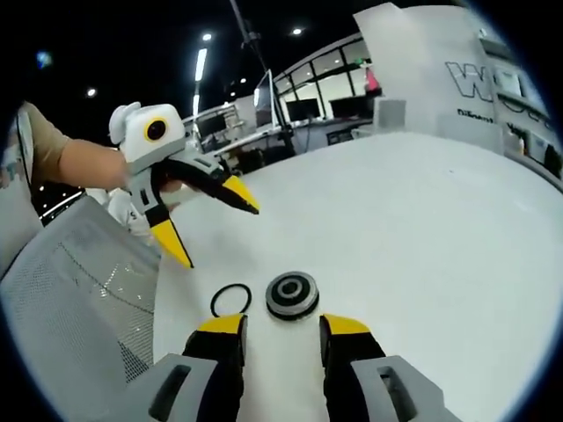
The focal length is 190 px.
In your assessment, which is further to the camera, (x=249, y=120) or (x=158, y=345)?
(x=249, y=120)

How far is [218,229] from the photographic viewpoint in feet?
0.981

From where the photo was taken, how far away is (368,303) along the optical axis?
0.129 meters

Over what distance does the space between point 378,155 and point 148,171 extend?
0.535 metres

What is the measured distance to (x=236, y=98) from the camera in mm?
3674

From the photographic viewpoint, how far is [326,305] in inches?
5.48

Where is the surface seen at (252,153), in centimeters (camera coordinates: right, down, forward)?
(-51.6, -116.3, 292.7)

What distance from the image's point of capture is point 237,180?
19.1 centimetres

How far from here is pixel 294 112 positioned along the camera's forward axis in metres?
2.075

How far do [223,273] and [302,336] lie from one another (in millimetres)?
118

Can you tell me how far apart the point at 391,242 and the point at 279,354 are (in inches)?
6.21

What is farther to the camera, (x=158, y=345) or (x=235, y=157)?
(x=235, y=157)

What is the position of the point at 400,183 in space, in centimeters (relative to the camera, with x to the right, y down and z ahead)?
(21.4, -7.3, 28.7)

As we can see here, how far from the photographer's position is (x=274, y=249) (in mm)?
219

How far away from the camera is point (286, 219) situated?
0.272m

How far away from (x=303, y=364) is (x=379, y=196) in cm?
25.6

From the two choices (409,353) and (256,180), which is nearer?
(409,353)
